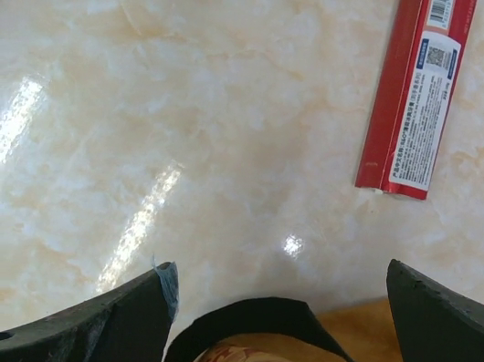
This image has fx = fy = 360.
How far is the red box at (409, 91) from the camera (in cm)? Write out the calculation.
Real size ≈ 6.0 cm
Opposite edges: (379, 84), (449, 101)
Size in the image = √((449 - 379)² + (101 - 84)²) = 72 px
Distance from the camera = focal length · real size / size in the image = 360 · 6.0 / 72 = 30.0 cm
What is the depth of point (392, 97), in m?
0.291
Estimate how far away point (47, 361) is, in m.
0.066
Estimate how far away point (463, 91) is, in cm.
33.5
